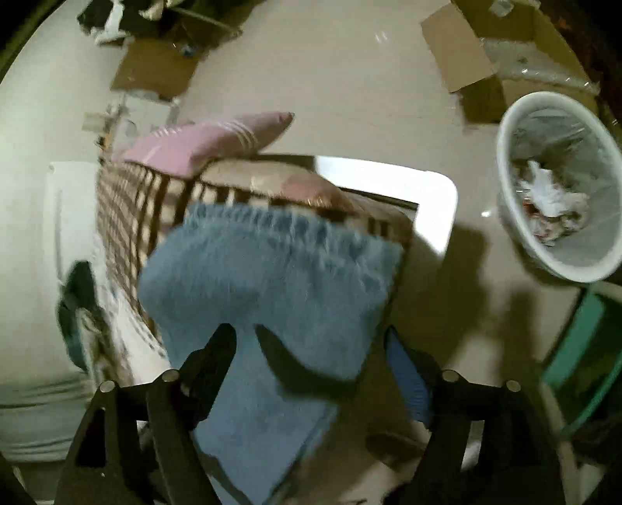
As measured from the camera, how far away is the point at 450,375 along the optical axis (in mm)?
71

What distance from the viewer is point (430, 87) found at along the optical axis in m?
0.399

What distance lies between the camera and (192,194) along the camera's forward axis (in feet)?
0.655

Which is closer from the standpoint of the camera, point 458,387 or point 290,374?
point 458,387

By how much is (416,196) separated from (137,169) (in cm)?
38.6

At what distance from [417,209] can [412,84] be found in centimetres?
41.5

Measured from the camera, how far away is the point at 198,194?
197 mm

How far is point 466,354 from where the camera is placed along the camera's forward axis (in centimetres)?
38.1

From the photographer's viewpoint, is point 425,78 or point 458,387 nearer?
point 458,387

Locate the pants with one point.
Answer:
[271, 272]

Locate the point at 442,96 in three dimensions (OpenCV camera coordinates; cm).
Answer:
(29.7, -39.2, 39.0)

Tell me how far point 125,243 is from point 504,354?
0.685 m

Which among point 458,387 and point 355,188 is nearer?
point 458,387

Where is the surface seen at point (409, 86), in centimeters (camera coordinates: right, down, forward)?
(23.2, -43.5, 42.5)

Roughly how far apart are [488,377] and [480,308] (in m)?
0.147

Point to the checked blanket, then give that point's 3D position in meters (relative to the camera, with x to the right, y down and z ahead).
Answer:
(128,217), at (-0.265, -0.071, 0.263)

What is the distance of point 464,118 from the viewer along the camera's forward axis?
378 mm

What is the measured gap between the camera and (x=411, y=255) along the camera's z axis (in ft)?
0.913

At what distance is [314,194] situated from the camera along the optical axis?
0.499 ft
